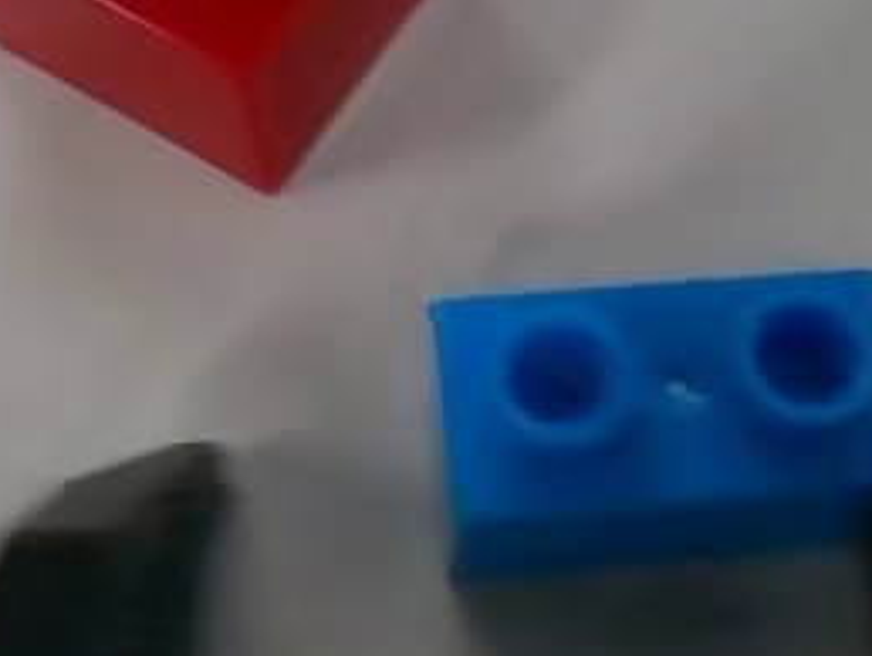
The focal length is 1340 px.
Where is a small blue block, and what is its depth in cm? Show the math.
Pixel: (667, 420)
Endpoints: (665, 280), (691, 556)
Size in the image = √((691 - 665)² + (556 - 280)²) = 277 px
Actual size ≈ 2.1 cm
Depth = focal length · actual size / size in the image = 1340 · 2.1 / 277 = 10.2 cm
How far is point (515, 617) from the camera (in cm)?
10.5
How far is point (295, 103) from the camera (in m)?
0.112
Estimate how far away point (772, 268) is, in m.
0.118
